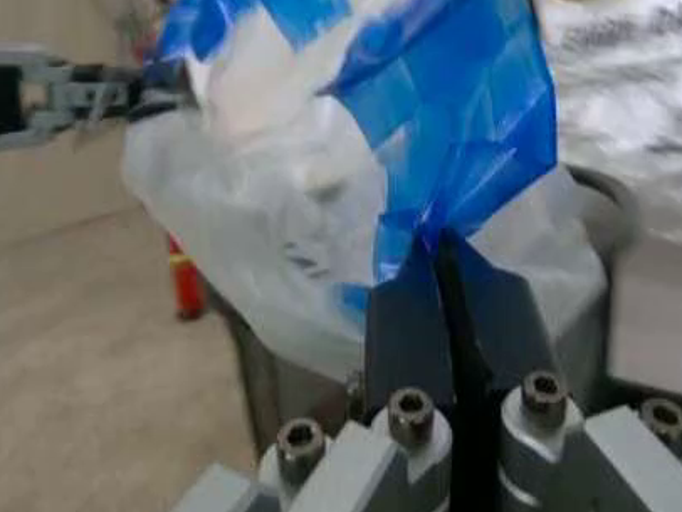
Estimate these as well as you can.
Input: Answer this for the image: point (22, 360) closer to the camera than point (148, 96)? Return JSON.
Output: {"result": false}
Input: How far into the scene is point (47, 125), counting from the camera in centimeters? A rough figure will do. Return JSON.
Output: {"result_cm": 30}
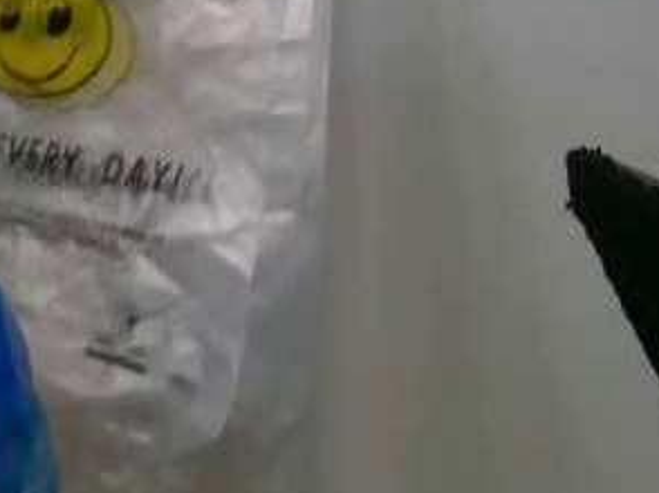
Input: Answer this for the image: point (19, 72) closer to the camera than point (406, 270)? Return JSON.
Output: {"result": true}
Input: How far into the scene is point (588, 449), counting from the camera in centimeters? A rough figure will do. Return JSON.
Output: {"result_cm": 48}
